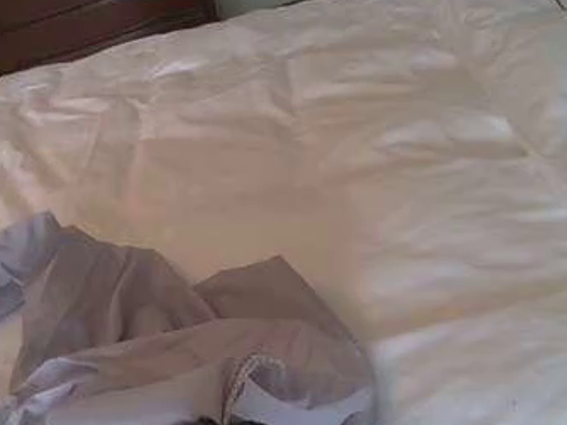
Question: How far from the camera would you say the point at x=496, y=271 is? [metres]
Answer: 0.682 m

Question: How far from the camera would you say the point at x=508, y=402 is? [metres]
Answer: 0.546 m

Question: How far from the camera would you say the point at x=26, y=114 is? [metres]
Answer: 1.472 m

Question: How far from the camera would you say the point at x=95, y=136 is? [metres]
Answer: 1.240 m

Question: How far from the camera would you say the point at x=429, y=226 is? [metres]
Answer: 0.768 m

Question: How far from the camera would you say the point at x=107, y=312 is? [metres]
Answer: 0.666 m

